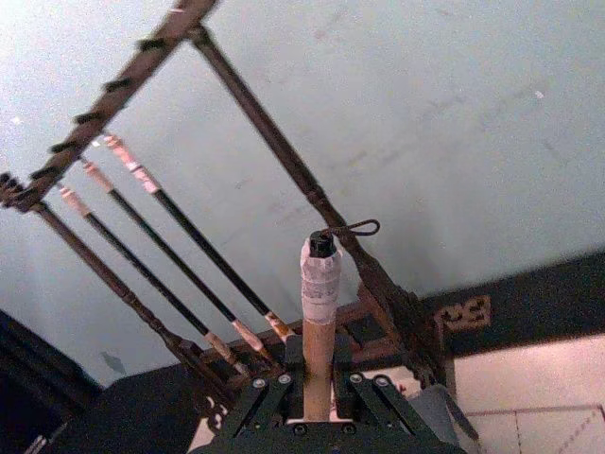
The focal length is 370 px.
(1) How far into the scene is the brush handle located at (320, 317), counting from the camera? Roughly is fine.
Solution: about 5 inches
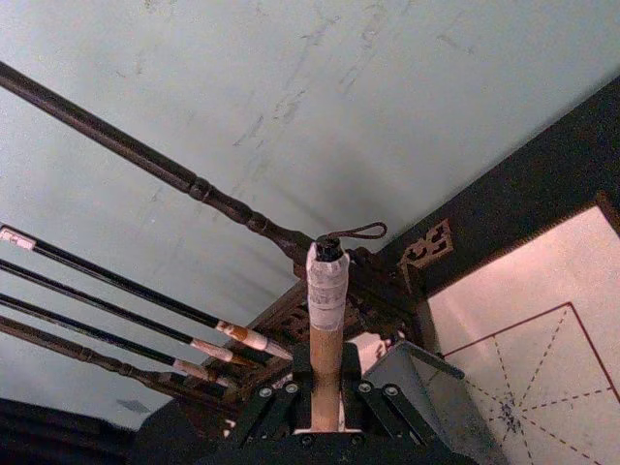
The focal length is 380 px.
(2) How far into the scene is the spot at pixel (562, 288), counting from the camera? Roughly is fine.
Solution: about 9 inches
